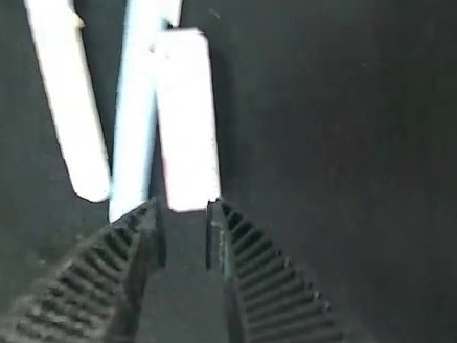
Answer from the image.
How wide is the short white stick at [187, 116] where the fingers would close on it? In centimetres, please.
It measures about 1.8 centimetres.
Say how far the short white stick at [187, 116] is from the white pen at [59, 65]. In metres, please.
Looks like 0.050 metres.
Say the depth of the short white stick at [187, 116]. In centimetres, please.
The depth is 15.5 centimetres.
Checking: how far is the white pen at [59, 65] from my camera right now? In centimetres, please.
I'd estimate 16.5 centimetres.
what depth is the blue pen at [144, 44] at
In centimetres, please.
I'd say 16.3 centimetres.
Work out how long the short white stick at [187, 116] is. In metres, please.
I'd guess 0.060 metres.
